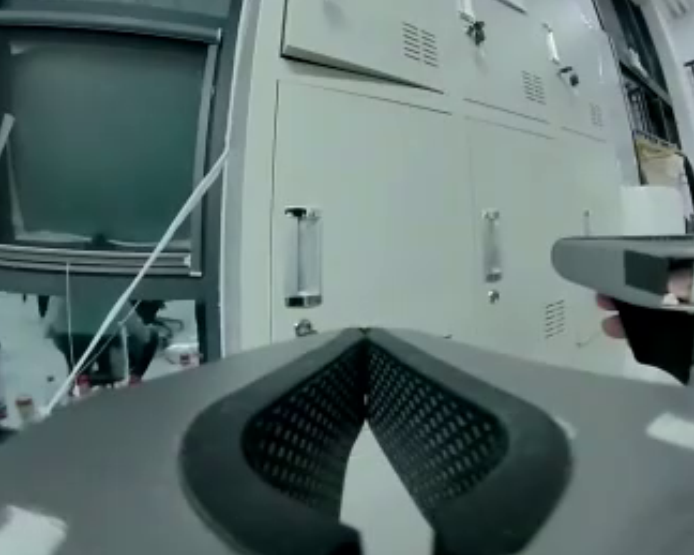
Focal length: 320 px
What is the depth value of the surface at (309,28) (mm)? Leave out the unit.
304
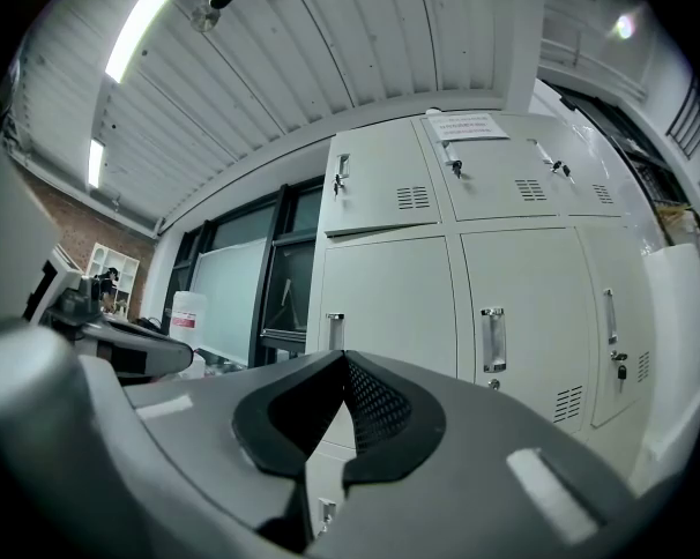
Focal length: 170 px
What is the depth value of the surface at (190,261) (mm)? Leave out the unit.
2091
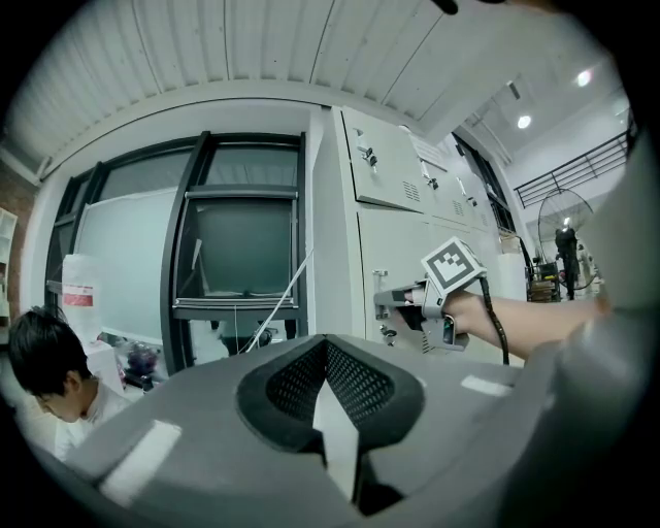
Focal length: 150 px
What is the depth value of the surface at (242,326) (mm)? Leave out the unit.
952
